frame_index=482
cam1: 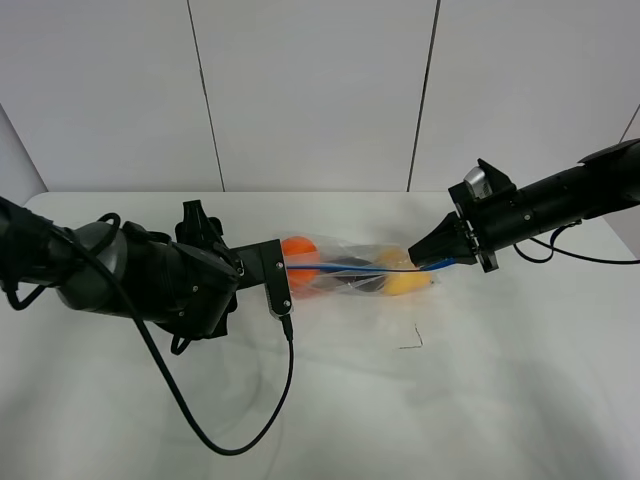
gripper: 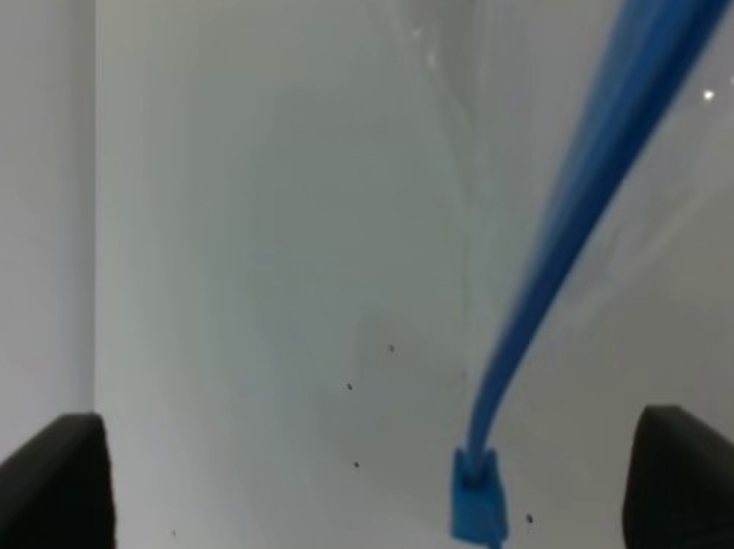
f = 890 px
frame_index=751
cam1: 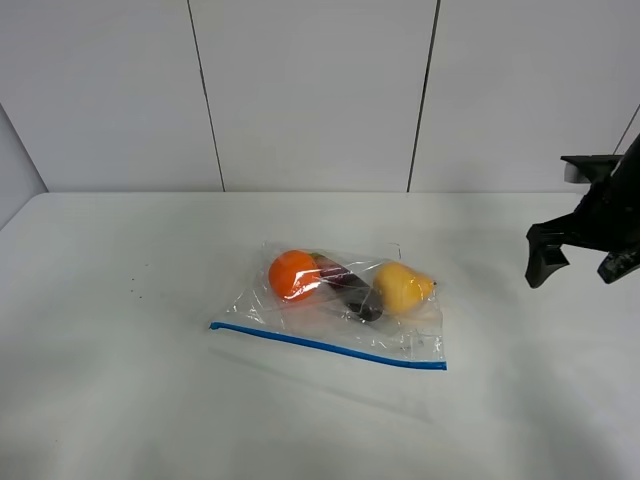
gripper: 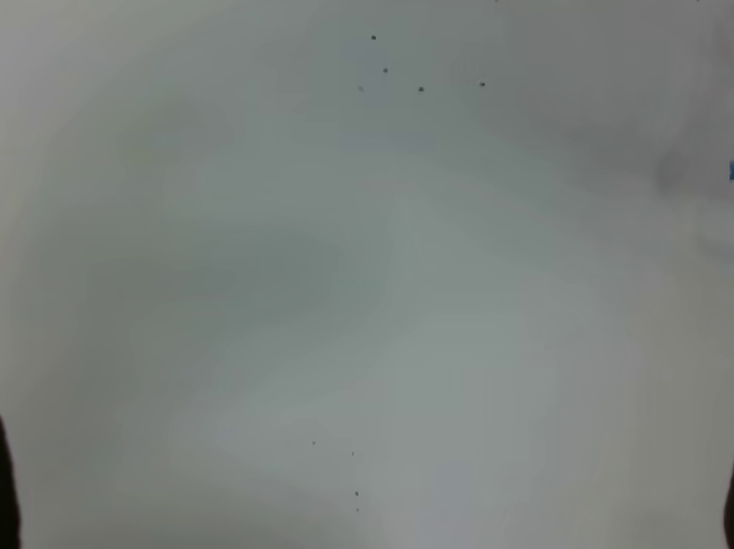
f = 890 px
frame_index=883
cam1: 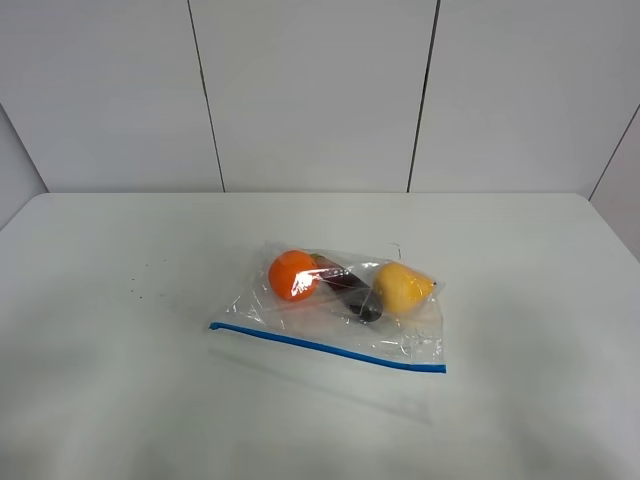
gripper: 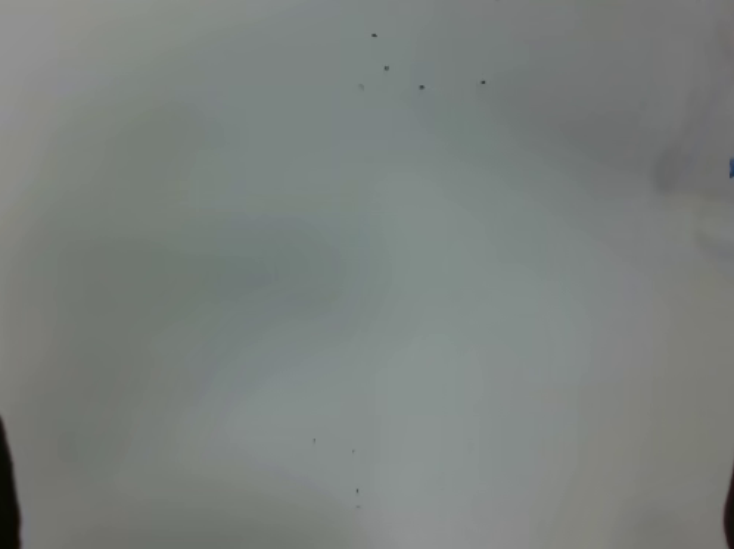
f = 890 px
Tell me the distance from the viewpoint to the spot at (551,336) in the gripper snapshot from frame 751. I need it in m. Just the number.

0.409

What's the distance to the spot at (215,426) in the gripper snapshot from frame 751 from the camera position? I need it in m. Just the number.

0.385

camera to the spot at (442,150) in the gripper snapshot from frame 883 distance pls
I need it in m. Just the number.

0.461

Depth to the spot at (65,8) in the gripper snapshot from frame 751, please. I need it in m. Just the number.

0.493

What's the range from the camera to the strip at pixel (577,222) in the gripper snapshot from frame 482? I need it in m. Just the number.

0.203

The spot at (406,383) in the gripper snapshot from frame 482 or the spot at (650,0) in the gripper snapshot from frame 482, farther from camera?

spot at (406,383) in the gripper snapshot from frame 482

